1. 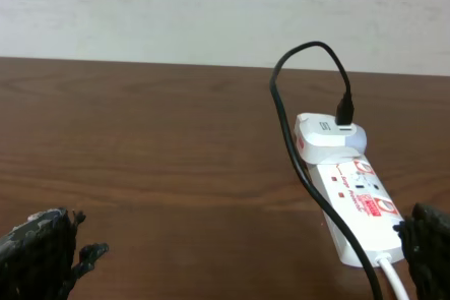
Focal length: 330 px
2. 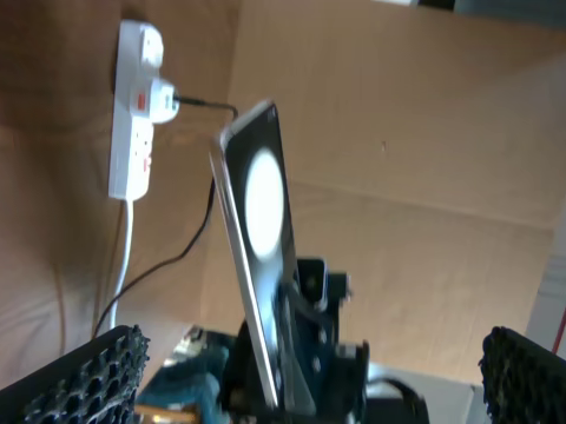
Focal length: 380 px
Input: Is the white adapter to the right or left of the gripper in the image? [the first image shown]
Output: Right.
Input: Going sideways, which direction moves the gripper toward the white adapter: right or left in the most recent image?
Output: Left.
